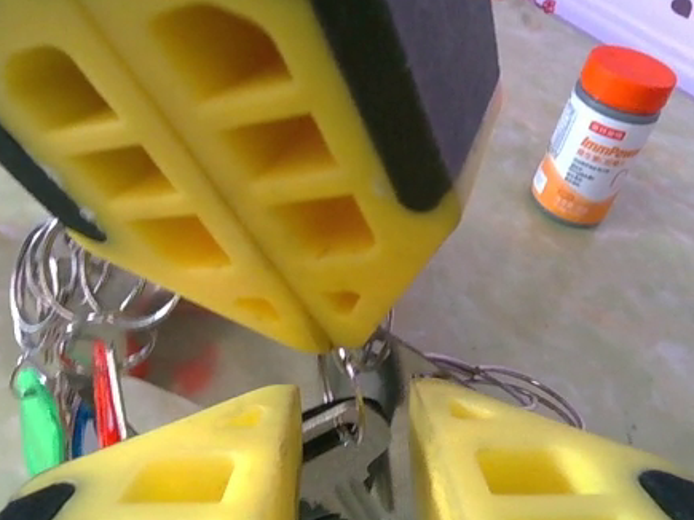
**What does the bottle at pixel (x=621, y=91) measure across?
(a) 9.8 centimeters (b) 5.0 centimeters**
b

**How big is the bottle at pixel (x=621, y=91) along its longest side?
(a) 18.1 centimeters (b) 7.3 centimeters (c) 28.4 centimeters (d) 11.5 centimeters**
d

**Along the viewing direction, how far away is the bottle at pixel (x=621, y=91)?
(a) 35.2 centimeters (b) 144.8 centimeters (c) 17.4 centimeters (d) 71.4 centimeters**
a

